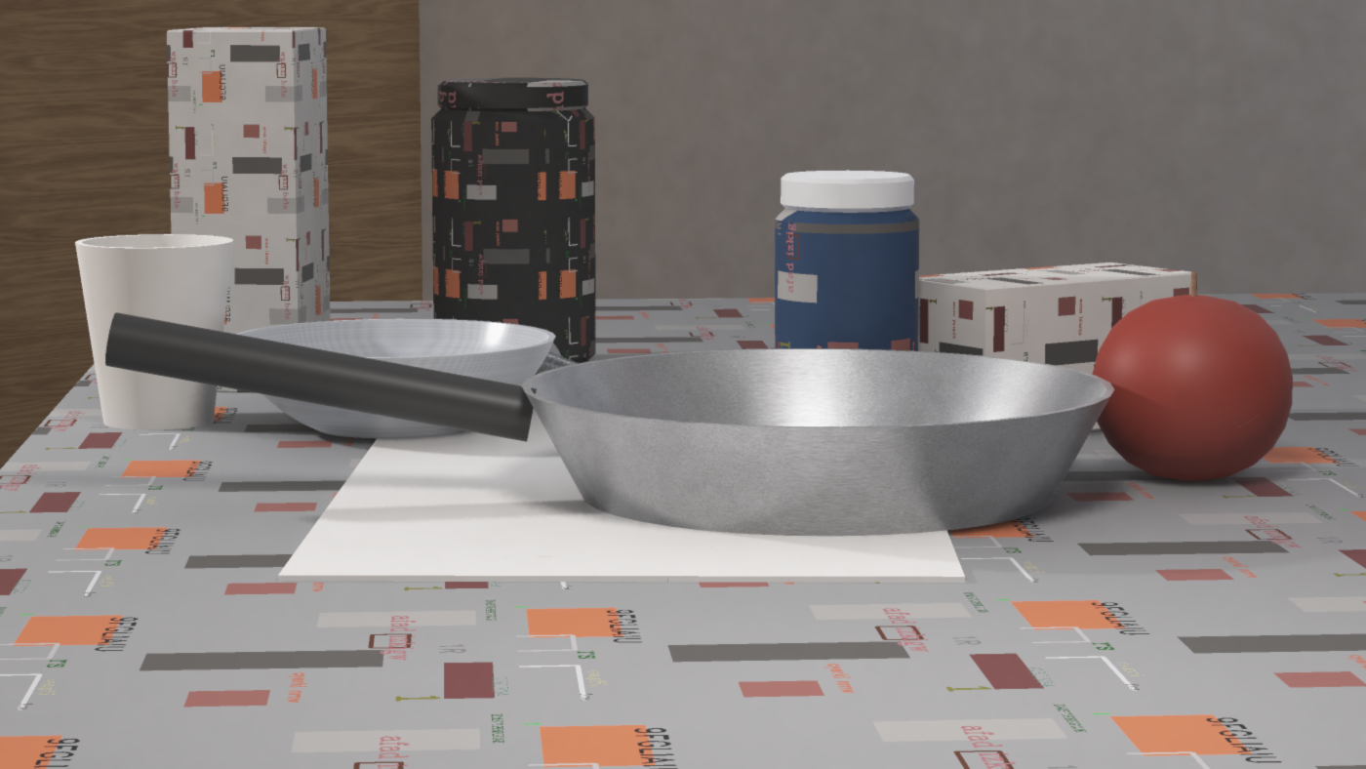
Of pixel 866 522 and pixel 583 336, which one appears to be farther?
pixel 583 336

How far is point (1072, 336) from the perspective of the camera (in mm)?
1446

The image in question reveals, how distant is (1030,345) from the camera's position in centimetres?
143.2

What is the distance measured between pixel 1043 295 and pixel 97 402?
478 millimetres

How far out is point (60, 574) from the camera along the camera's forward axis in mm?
1131

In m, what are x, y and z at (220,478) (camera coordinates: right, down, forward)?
(-0.197, 0.040, 1.339)

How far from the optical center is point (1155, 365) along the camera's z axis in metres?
1.297

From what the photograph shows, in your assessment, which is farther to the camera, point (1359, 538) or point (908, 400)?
point (908, 400)

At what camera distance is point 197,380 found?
4.157 ft

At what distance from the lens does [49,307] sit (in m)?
5.009

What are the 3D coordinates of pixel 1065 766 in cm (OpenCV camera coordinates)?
(10.5, 10.4, 86.1)

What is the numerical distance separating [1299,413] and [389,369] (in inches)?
19.40

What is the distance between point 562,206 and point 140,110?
357.6 cm

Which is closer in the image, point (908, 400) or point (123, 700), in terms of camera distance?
point (123, 700)

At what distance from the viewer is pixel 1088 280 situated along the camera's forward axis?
144.8cm

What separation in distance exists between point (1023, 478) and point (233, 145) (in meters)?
0.540

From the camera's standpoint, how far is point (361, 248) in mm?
5530
